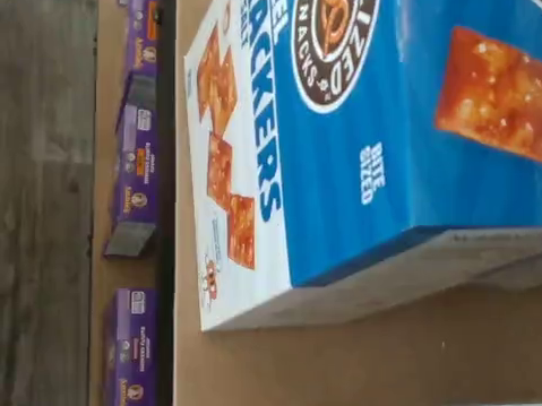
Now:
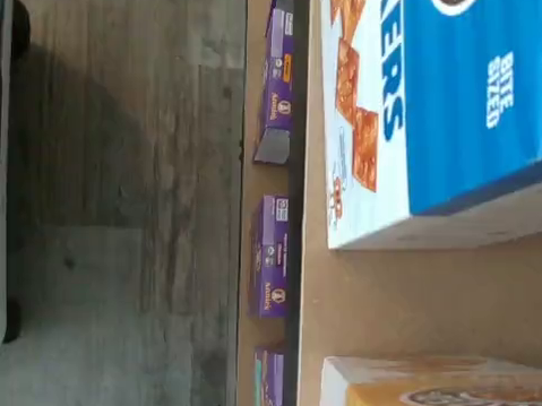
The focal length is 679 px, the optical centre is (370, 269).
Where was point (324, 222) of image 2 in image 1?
[196, 305]
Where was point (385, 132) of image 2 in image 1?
[262, 214]
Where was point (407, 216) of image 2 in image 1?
[289, 288]
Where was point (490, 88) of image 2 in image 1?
[363, 172]
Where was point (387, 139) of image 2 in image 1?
[265, 220]
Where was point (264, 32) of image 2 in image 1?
[114, 128]
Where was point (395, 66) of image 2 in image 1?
[270, 155]
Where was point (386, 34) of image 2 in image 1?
[260, 128]
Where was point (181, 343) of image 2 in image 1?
out of view
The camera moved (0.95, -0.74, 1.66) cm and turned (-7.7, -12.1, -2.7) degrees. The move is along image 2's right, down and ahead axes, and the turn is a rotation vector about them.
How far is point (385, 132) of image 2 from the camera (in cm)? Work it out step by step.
In image 1: (262, 214)
Lens distortion: small
Corrected for the turn = (262, 214) rotated by (7.7, 12.1, 2.7) degrees = (411, 120)
Parallax in x = 411 - 385 = 26 px
Pixels from centre = 411 - 370 = 41 px
Depth = (focal length * move right - pixels from centre * move ahead) / parallax = (679 * 0.95 - 41 * 1.66) / 26 = (645.05 - 68.06) / 26 = 576.99 / 26 = 22.2 cm
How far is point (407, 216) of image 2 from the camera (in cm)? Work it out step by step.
In image 1: (289, 288)
Lens distortion: small
Corrected for the turn = (289, 288) rotated by (7.7, 12.1, 2.7) degrees = (434, 196)
Parallax in x = 434 - 407 = 27 px
Pixels from centre = 434 - 370 = 64 px
Depth = (focal length * move right - pixels from centre * move ahead) / parallax = (679 * 0.95 - 64 * 1.66) / 27 = (645.05 - 106.24) / 27 = 538.81 / 27 = 20.0 cm
